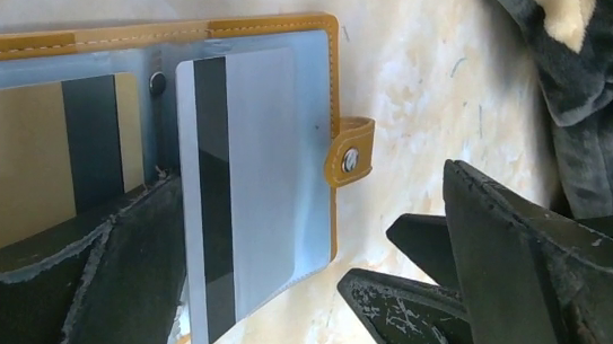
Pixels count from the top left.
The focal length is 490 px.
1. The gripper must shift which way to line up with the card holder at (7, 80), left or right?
left
